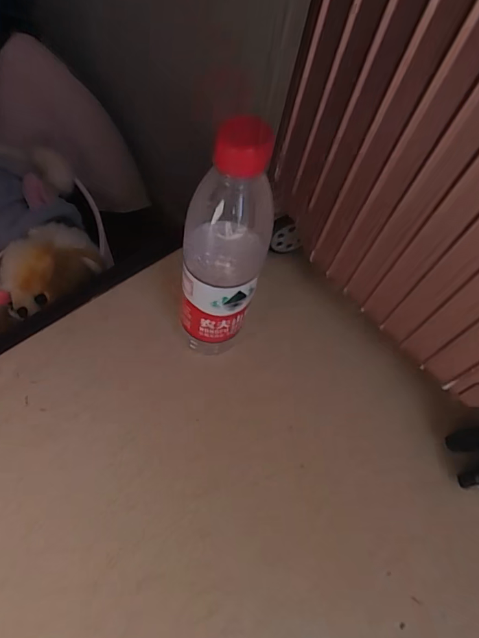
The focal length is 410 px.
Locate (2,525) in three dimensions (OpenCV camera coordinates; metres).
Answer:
(-0.193, 0.168, 0.292)

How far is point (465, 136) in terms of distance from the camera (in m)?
0.255

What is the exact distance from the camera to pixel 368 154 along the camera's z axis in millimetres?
314

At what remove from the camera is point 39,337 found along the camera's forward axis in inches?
14.90

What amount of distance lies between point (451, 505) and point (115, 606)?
282 millimetres

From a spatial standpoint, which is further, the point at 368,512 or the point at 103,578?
the point at 368,512

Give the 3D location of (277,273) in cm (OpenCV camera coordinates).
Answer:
(3.2, -4.3, 44.1)

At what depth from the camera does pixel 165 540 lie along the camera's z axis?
1.024 feet

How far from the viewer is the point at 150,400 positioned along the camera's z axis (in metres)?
0.364

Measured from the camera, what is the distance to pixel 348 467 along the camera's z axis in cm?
36.3

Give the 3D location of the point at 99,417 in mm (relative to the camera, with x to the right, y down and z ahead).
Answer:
(-130, 91, 351)

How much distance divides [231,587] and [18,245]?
1.345 ft

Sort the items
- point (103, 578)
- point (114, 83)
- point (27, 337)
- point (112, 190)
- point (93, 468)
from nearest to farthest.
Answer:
1. point (103, 578)
2. point (93, 468)
3. point (27, 337)
4. point (114, 83)
5. point (112, 190)

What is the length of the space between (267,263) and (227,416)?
0.168m

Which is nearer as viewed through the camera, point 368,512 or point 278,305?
point 368,512

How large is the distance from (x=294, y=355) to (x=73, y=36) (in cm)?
68.4

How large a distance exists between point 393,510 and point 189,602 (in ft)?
0.594

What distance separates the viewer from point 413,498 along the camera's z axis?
1.188ft

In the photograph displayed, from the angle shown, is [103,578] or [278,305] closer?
[103,578]

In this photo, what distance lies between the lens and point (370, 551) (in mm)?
334

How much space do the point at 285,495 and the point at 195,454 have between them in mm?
81

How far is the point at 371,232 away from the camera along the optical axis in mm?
342

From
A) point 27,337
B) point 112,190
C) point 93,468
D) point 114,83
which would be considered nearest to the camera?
point 93,468
